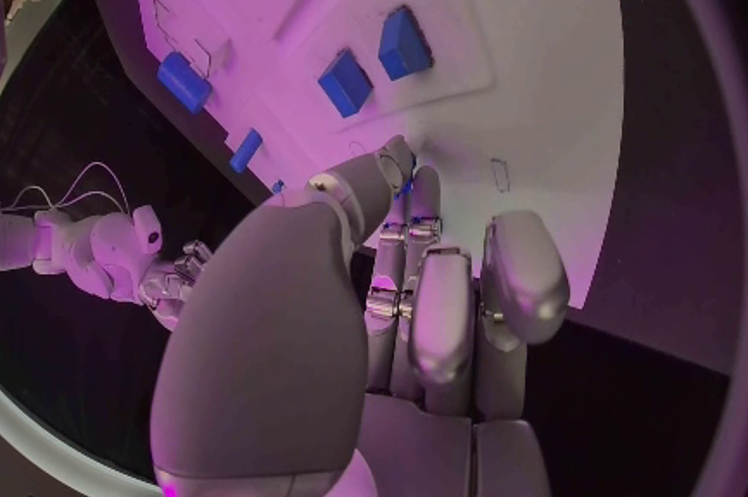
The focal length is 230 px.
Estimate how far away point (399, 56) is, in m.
0.070
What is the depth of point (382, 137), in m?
0.144
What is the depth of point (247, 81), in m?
0.174
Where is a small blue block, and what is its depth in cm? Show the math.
Location: (346, 83)
Endpoints: (332, 63), (362, 105)
Size in the image = sqrt((362 - 332)^2 + (105 - 63)^2) = 52 px
Real size: about 2.2 cm
Distance = focal length * real size / size in the image = 230 * 2.2 / 52 = 9.7 cm
